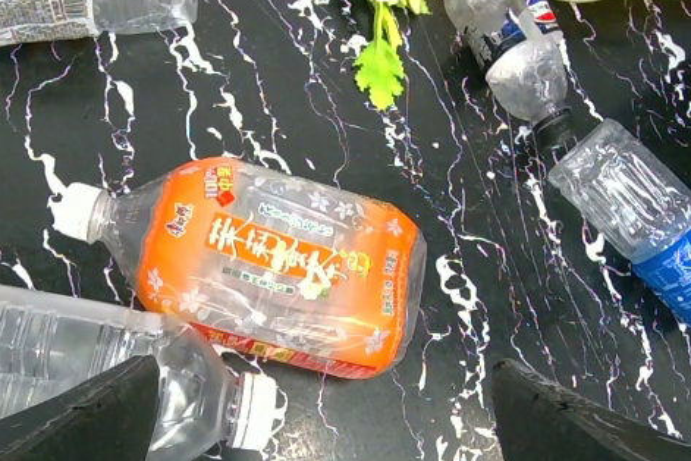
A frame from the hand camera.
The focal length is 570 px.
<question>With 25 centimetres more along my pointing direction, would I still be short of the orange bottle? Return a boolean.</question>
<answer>false</answer>
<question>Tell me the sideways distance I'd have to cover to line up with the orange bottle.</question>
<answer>left: 3.4 centimetres</answer>
